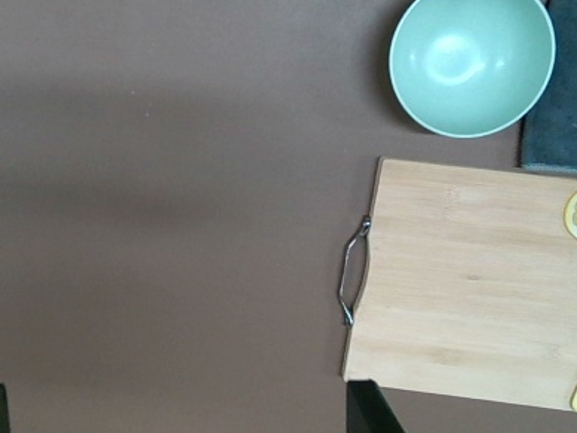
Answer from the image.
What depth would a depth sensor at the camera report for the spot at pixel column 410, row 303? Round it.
59 centimeters, roughly.
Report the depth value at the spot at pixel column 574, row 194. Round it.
Roughly 56 centimeters.
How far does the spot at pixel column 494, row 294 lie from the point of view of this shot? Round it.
I'd say 59 centimeters.
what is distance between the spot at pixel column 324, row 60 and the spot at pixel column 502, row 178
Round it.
My estimate is 20 centimeters.
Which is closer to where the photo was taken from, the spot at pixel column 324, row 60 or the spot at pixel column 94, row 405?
The spot at pixel column 324, row 60 is closest.
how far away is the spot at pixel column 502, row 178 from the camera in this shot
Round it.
Around 56 centimeters.
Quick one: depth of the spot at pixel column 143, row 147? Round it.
It's roughly 54 centimeters from the lens.
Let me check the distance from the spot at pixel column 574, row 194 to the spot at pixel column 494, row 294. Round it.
It comes to 12 centimeters.
